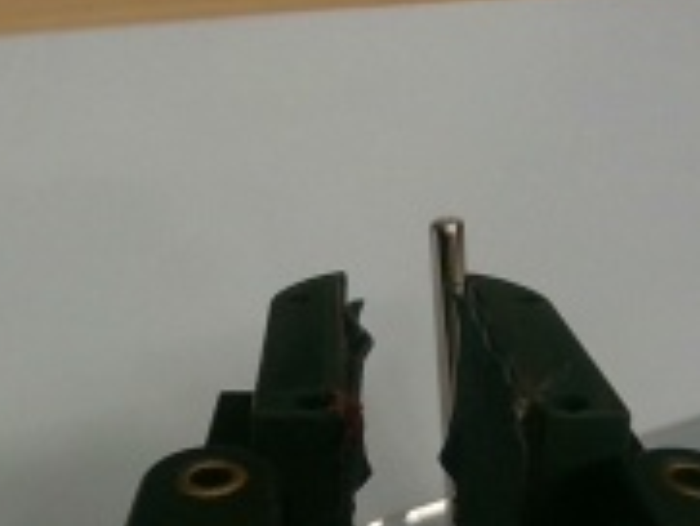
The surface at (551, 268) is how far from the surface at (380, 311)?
5.3 centimetres

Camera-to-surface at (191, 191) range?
22.4 centimetres

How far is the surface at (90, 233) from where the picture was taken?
20.8 centimetres

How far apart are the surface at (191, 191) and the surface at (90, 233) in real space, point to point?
3.0 centimetres

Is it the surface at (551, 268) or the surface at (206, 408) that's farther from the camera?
the surface at (551, 268)

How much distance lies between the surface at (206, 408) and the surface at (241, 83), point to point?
11.3 centimetres

